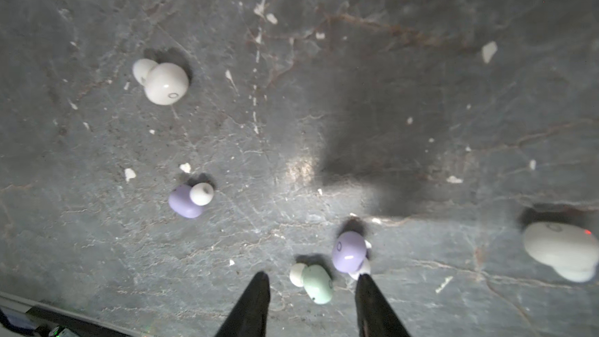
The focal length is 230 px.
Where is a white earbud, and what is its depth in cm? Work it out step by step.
Location: (163, 79)
Opposite edges: (136, 78), (187, 87)
Span in the image = sqrt((187 - 136)^2 + (87 - 78)^2) = 52 px
True span ≈ 2.5 cm
Distance from the camera = focal length * true span / span in the image = 230 * 2.5 / 52 = 11.1 cm
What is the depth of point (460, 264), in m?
0.115
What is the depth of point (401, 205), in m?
0.111
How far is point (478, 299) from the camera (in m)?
0.120
